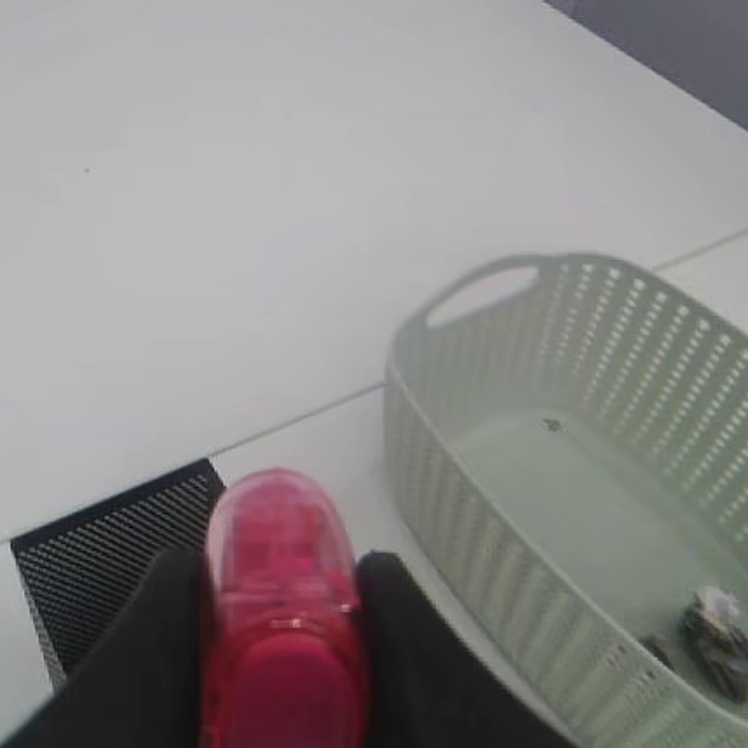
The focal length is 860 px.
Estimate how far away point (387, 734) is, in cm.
9.4
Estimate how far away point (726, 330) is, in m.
0.385
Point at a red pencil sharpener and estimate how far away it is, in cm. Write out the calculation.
Position in the image: (286, 680)
Opposite edges: (206, 635), (359, 639)
Apparent size = √((359 − 206)² + (639 − 635)²) = 153 px
Actual size ≈ 1.7 cm
Depth = focal length × actual size / apparent size = 860 × 1.7 / 153 = 9.6 cm
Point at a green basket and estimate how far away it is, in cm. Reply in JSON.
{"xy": [600, 454], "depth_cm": 44.6}
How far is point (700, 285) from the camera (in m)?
0.545
